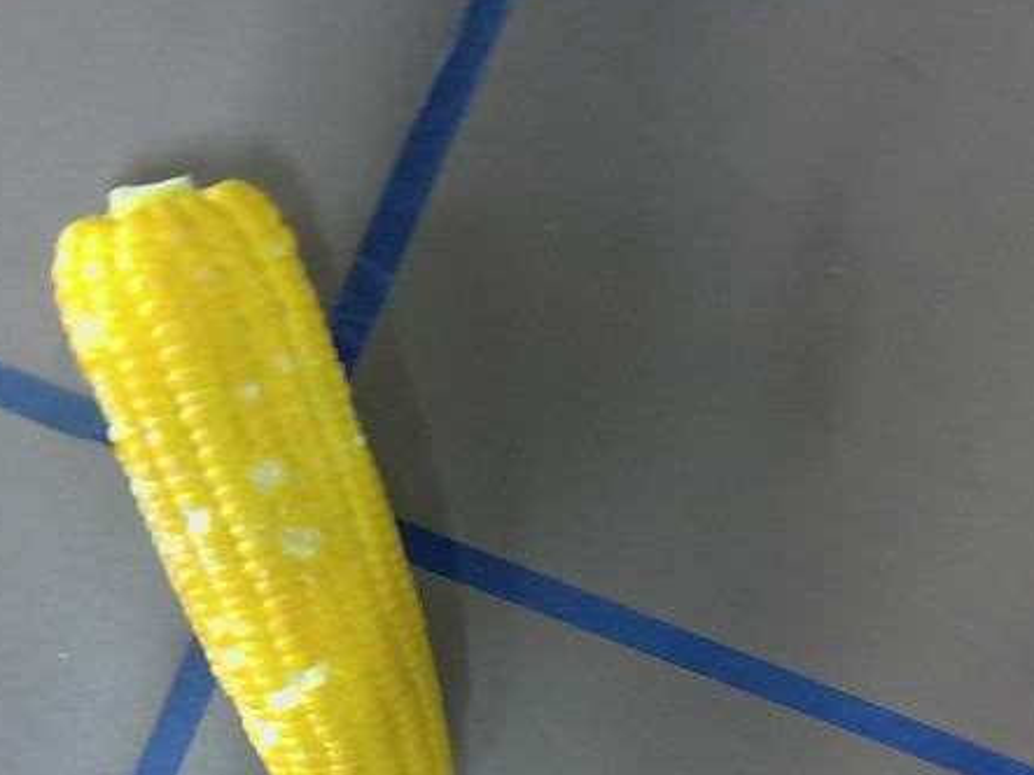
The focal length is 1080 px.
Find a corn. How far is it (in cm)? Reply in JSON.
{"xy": [192, 316], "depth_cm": 19.9}
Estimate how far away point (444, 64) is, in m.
0.24
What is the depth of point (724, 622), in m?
0.28
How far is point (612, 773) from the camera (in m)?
0.29
